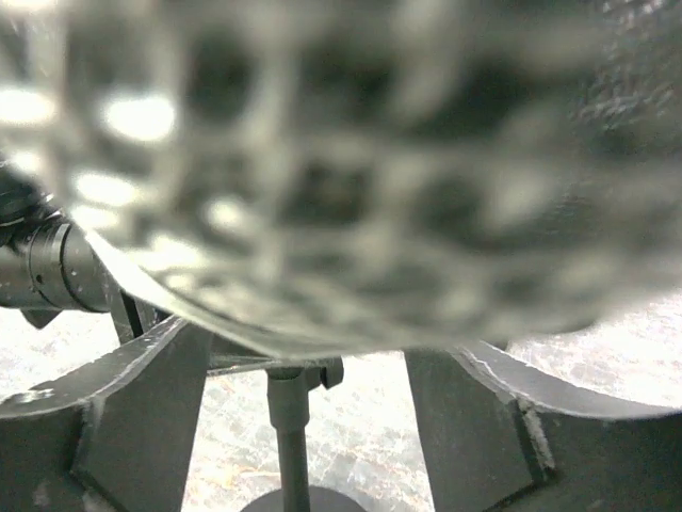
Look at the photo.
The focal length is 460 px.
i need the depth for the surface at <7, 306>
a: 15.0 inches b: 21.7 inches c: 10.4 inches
c: 10.4 inches
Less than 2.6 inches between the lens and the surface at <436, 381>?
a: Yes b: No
b: No
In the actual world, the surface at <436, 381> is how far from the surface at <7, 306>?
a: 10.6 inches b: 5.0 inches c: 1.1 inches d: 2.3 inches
a: 10.6 inches
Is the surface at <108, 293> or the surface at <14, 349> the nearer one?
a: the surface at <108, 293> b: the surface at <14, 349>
a: the surface at <108, 293>
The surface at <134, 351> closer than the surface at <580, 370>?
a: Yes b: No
a: Yes
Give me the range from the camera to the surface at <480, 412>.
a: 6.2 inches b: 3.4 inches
b: 3.4 inches
